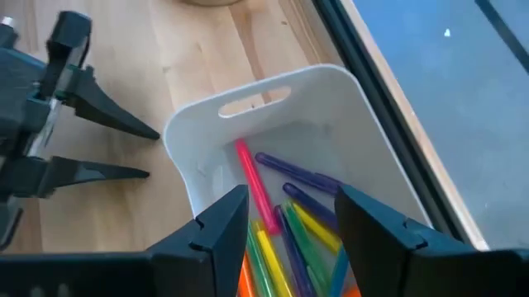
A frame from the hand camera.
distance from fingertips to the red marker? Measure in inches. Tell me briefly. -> Straight-line range from the fingertips to the red marker: 4.9 inches.
